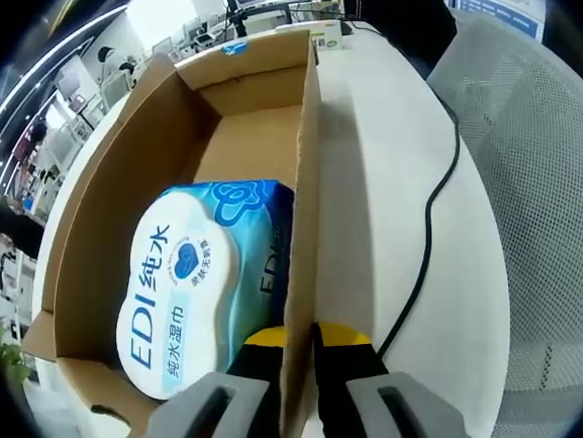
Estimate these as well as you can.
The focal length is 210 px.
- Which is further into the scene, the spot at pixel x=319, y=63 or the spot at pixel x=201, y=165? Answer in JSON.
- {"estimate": "spot at pixel x=319, y=63"}
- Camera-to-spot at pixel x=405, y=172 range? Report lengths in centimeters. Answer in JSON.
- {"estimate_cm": 15.1}
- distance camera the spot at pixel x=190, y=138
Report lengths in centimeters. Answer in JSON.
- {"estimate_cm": 20.5}
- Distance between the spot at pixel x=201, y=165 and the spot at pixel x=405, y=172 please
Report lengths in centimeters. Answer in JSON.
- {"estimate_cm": 19.1}
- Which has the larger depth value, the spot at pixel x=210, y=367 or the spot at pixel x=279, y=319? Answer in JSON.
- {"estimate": "spot at pixel x=279, y=319"}
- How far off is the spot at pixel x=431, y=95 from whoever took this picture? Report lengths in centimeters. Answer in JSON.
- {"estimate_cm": 19.5}
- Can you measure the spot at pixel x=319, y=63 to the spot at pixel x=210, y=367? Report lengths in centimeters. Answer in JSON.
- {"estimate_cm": 37.3}
